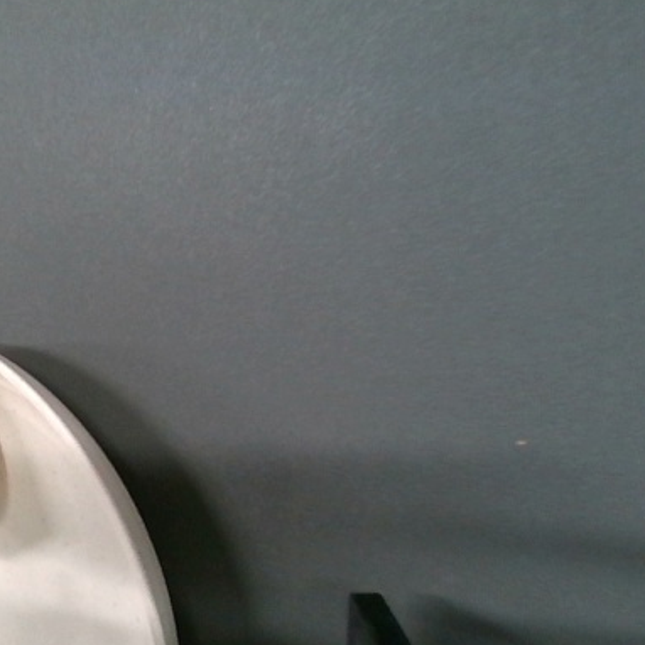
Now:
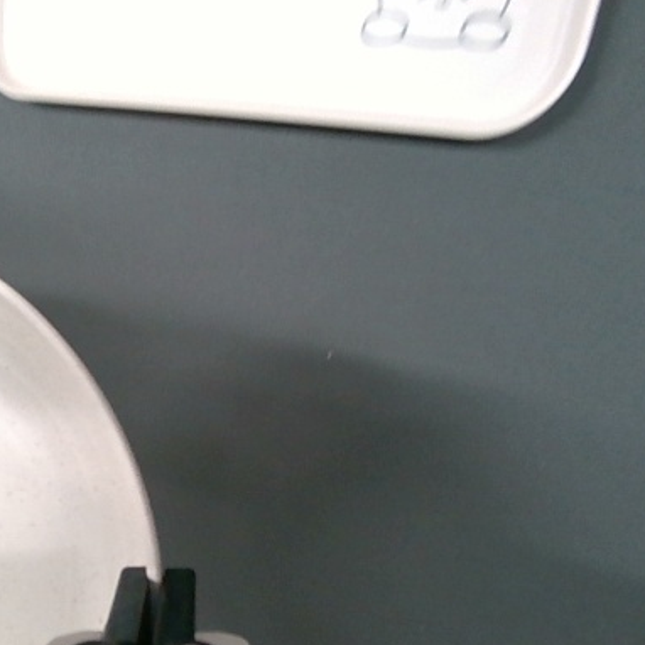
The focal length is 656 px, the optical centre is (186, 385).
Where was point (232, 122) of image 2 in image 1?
out of view
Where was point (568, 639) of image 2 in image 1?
out of view
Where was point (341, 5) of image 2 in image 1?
out of view
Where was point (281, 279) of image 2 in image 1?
out of view
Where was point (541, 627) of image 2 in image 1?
out of view
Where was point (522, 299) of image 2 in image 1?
out of view
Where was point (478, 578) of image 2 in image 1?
[638, 209]
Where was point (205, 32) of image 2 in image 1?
out of view
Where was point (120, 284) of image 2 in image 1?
out of view
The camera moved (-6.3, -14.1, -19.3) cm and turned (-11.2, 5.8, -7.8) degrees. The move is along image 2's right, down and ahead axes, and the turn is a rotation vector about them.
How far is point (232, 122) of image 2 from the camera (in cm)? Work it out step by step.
Same point in image 1: out of view, so can't triangulate
Estimated depth ≈ 32.0 cm
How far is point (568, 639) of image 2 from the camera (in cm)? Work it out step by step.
Same point in image 1: out of view, so can't triangulate
Estimated depth ≈ 30.6 cm
